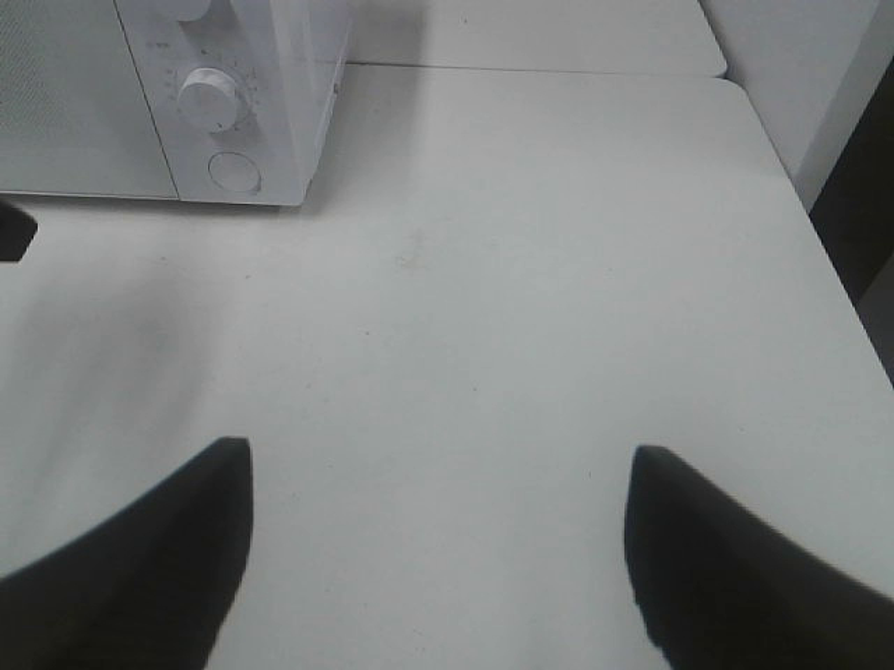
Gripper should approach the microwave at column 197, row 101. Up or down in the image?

up

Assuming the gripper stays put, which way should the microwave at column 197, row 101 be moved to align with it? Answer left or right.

right

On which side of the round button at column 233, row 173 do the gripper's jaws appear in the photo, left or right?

right

